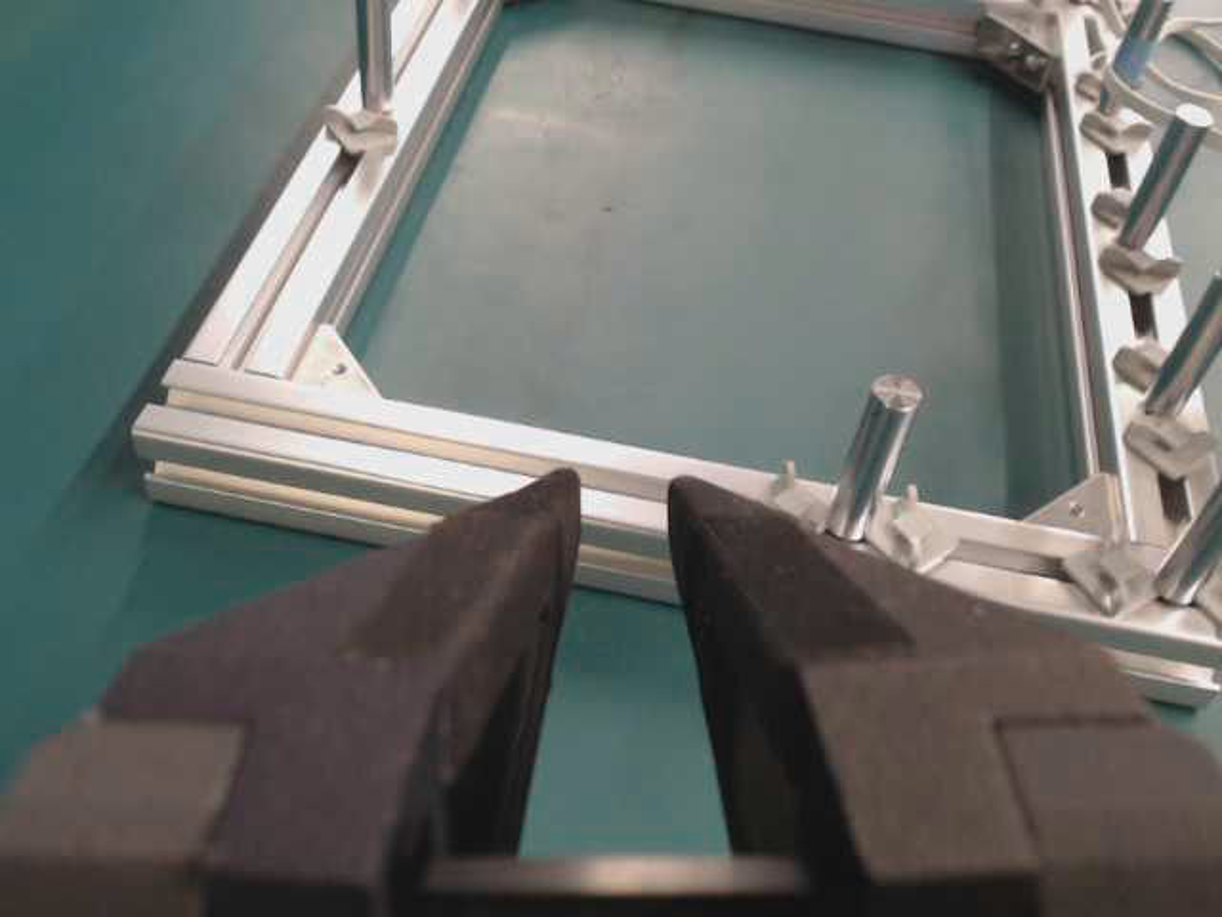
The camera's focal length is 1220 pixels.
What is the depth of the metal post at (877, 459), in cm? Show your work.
Real size ~ 1.2 cm
Edge pixels: (850, 449), (895, 466)
Size in pixels = sqrt((895 - 850)**2 + (466 - 449)**2) = 48 px
Depth = focal length * real size / size in pixels = 1220 * 1.2 / 48 = 30.5 cm
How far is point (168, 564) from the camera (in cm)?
33.5
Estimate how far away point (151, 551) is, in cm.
33.8
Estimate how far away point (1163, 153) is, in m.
0.39
